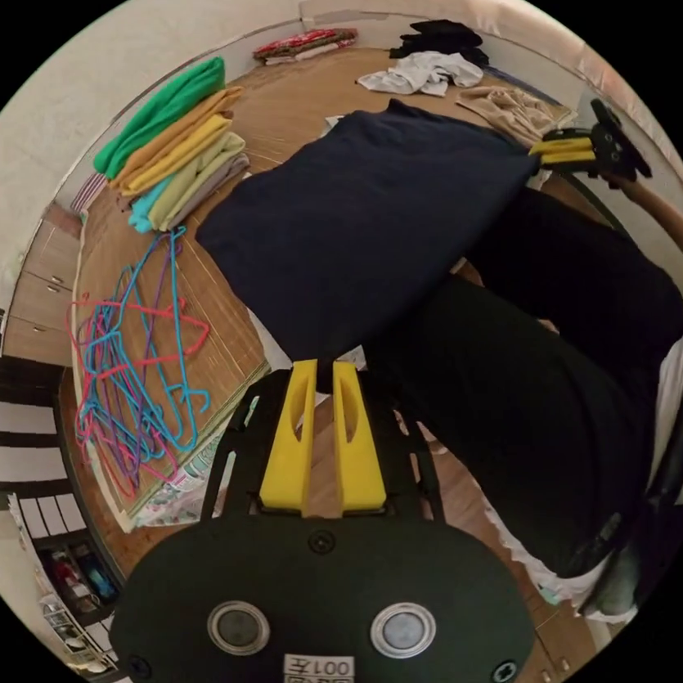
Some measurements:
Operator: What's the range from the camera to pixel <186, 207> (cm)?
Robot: Its depth is about 37.6 cm.
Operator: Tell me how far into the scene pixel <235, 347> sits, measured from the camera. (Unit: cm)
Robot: Somewhere near 29.2 cm.
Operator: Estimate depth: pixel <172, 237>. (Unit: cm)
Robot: The depth is 37.5 cm.
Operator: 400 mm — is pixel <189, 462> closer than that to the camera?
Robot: yes
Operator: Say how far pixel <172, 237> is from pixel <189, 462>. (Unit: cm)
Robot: My estimate is 43.3 cm.
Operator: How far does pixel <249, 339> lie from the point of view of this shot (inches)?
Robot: That's 11.4 in.
